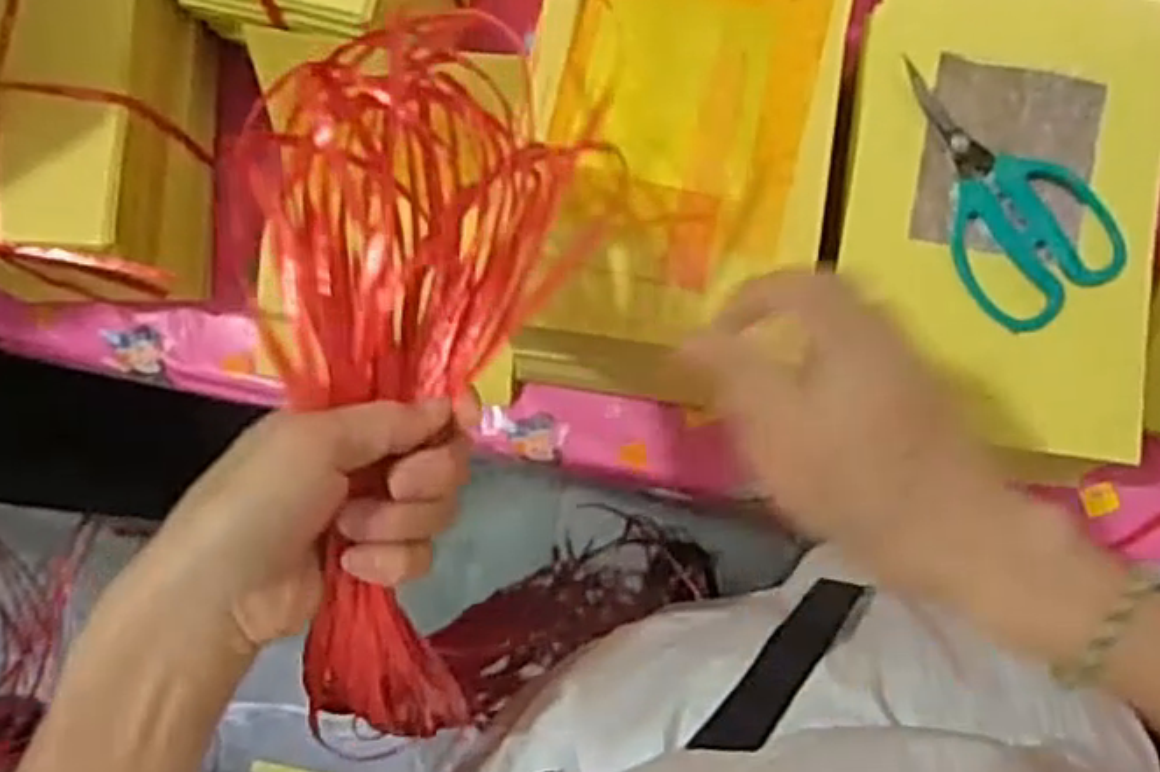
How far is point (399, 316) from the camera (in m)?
0.376
